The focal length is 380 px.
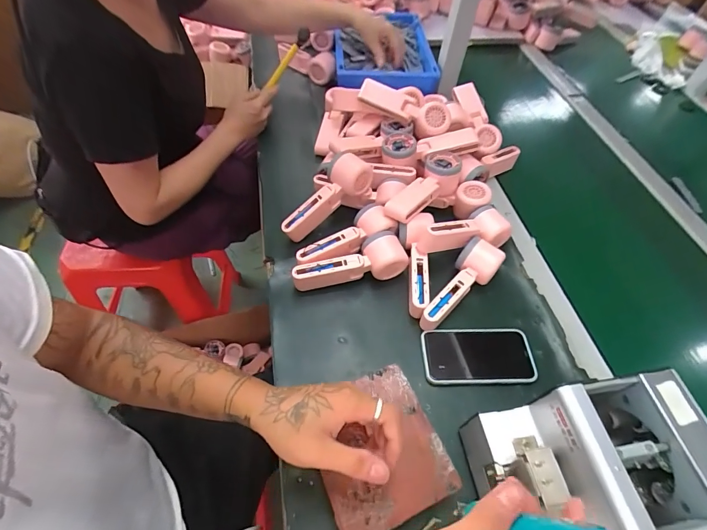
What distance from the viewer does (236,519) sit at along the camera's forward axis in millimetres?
528

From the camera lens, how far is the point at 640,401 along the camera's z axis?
0.36 metres

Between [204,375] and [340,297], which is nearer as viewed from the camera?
[204,375]

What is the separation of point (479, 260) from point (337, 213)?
0.777ft

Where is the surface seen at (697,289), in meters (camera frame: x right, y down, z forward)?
(0.971, 0.069, 1.058)

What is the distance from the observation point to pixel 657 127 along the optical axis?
1.02 m

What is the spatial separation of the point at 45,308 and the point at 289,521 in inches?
12.53

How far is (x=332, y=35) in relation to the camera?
798mm

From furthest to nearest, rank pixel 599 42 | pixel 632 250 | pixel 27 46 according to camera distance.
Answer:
pixel 632 250 > pixel 599 42 > pixel 27 46

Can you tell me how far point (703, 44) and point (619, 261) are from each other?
2.072ft

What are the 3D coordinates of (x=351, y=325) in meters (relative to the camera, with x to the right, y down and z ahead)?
(-0.003, 0.086, 0.529)

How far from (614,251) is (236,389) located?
4.058ft

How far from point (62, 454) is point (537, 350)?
0.53 meters

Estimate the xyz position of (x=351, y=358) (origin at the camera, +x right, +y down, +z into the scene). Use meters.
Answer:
(-0.002, 0.125, 0.503)

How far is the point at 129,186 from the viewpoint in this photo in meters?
0.61

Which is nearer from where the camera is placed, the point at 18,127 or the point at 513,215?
the point at 513,215

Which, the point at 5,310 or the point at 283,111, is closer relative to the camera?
the point at 5,310

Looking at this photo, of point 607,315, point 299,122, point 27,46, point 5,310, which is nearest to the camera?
point 5,310

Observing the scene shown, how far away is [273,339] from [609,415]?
0.40m

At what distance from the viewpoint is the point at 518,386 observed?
1.595 ft

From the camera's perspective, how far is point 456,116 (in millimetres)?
712

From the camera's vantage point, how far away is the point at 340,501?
1.226 feet

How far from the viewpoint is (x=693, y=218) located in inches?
38.97
